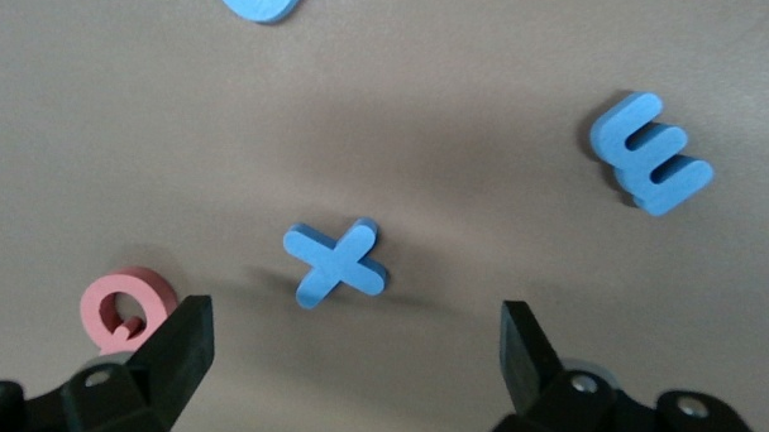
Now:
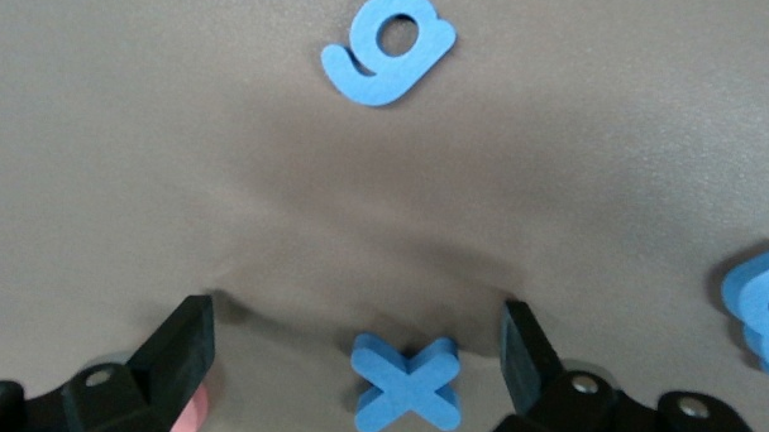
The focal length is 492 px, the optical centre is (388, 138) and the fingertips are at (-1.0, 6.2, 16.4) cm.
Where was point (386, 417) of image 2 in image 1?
[322, 290]
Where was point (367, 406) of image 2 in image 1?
[304, 282]
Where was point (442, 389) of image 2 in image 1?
[363, 258]
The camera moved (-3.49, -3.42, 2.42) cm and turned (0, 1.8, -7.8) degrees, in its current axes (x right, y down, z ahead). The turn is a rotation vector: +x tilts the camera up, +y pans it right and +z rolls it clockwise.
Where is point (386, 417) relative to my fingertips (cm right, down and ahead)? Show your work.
Same point in image 1: (322, 290)
Lens distortion: small
With the camera's turn undone = (322, 290) rotated by (0, -1.8, 7.8) degrees = (286, 279)
Parallax in y = 279 - 417 = -138 px
Pixels from centre = 279 - 138 = 141 px
Depth = (focal length · move down - pixels from centre · move ahead) / parallax = (492 · (-3.42) - 141 · 2.42) / (-138) = (-1682.64 - 341.22) / (-138) = -2023.86 / (-138) = 14.7 cm
Right of the camera = (x - centre x) · depth / focal length = (386 - 388) · 14.7 / 492 = -0.1 cm
Down from the camera = (y - centre y) · depth / focal length = (417 - 138) · 14.7 / 492 = 8.3 cm
From the fingertips = (right, down, depth) - fingertips = (-0.1, 8.3, 14.7) - (-1.0, 6.2, 16.4) = (0.9, 2.1, -1.7) cm
Between the fingers? no
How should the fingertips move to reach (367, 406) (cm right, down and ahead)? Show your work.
Same point in image 1: (304, 282)
Lens distortion: small
With the camera's turn undone = (304, 282) rotated by (0, -1.8, 7.8) degrees = (269, 269)
Parallax in y = 269 - 406 = -137 px
Pixels from centre = 269 - 138 = 131 px
Depth = (focal length · move down - pixels from centre · move ahead) / parallax = (492 · (-3.42) - 131 · 2.42) / (-137) = (-1682.64 - 317.02) / (-137) = -1999.66 / (-137) = 14.6 cm
Right of the camera = (x - centre x) · depth / focal length = (367 - 388) · 14.6 / 492 = -0.6 cm
Down from the camera = (y - centre y) · depth / focal length = (406 - 138) · 14.6 / 492 = 8.0 cm
From the fingertips = (right, down, depth) - fingertips = (-0.6, 8.0, 14.6) - (-1.0, 6.2, 16.4) = (0.4, 1.8, -1.8) cm
Between the fingers? maybe
